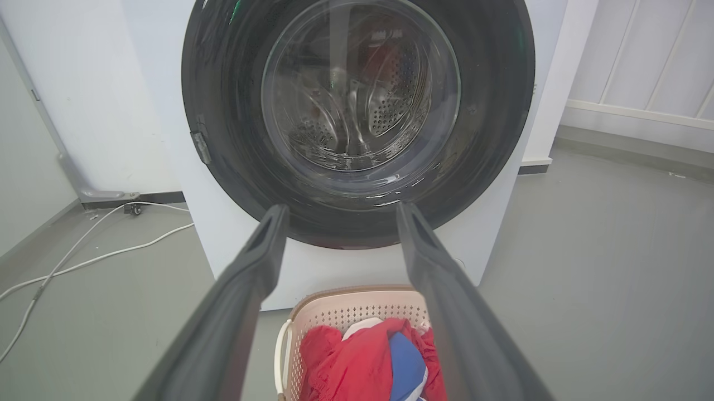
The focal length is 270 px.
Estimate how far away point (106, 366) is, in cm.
54.6
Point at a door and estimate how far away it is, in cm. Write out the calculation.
Position in the image: (223, 140)
Opposite edges: (189, 124), (522, 124)
Apparent size = 522 - 189 = 333 px
True size: about 48.0 cm
Depth = focal length * true size / apparent size = 270 * 48.0 / 333 = 38.9 cm
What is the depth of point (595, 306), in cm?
64.8
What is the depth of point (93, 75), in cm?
82.9
